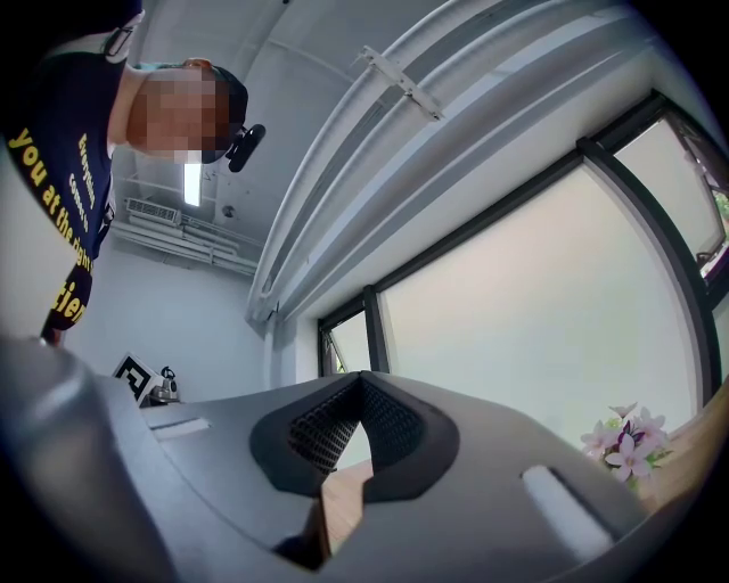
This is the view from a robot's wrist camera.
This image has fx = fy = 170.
Q1. Is pixel (387, 325) or is pixel (502, 229) the farther one from the camera?
A1. pixel (387, 325)

Q2. Would you say pixel (250, 280) lies more than 7 feet from where the camera is?
A2. yep

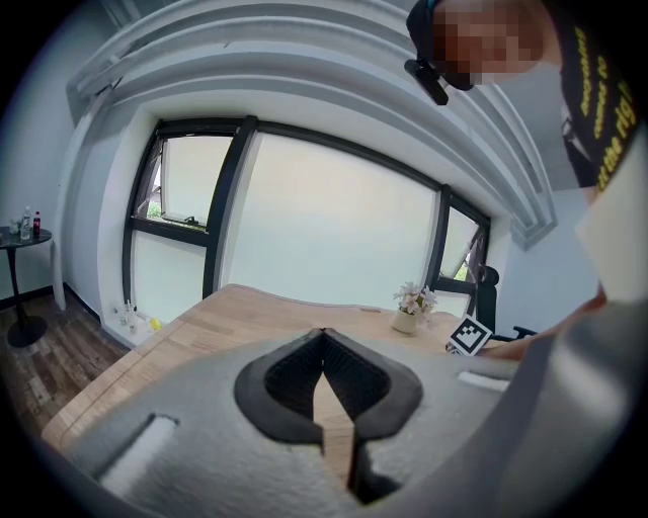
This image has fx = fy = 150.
Q3. Would you say pixel (327, 266) lies more than 6.8 feet from where the camera is?
A3. nope

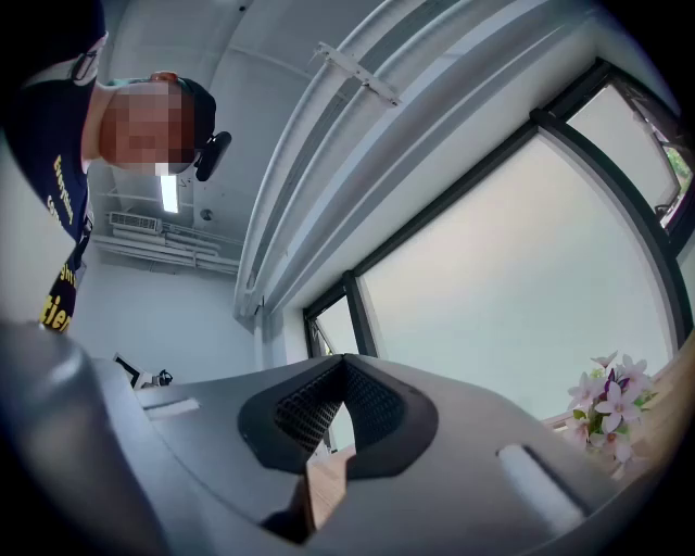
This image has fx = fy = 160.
Q4. Would you say pixel (238, 307) lies more than 20 feet from where the camera is?
A4. nope

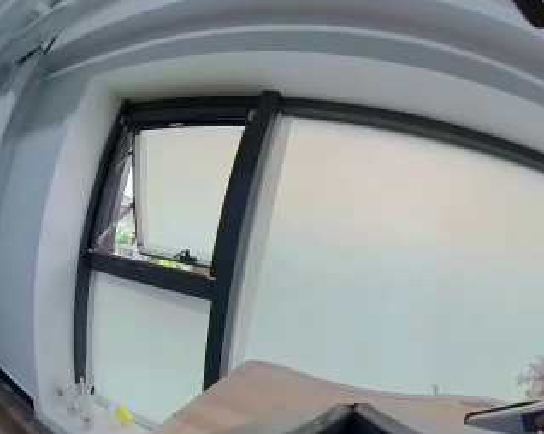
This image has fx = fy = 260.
Q5. Would you say pixel (295, 144) lies more than 3 feet from where the camera is?
A5. yep

